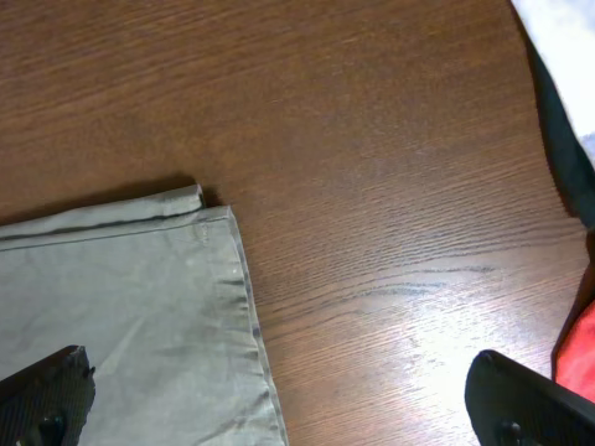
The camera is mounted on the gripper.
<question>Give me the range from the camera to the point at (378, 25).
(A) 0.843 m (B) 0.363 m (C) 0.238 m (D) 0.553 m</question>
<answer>(C)</answer>
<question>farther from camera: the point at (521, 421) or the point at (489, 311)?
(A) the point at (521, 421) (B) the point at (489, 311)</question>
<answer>(B)</answer>
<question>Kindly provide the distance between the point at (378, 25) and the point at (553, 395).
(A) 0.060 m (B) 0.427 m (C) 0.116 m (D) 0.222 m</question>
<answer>(D)</answer>
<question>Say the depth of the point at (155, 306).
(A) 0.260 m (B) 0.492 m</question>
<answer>(A)</answer>
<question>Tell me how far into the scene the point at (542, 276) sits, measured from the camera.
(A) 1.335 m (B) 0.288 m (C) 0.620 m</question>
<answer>(B)</answer>
